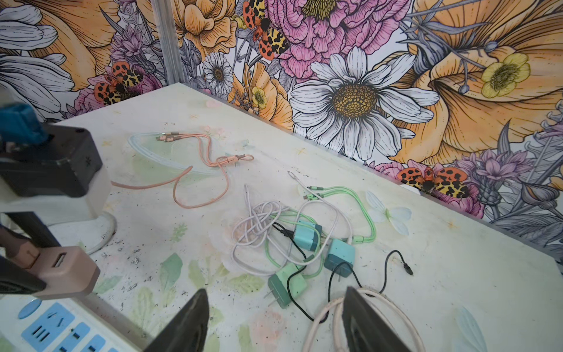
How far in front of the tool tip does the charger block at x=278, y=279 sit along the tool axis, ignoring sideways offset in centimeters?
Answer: Roughly 13.4 cm.
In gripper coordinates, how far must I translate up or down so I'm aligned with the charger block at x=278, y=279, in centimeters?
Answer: 15.1 cm down.
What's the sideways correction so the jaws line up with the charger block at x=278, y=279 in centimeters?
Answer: 0.7 cm right.
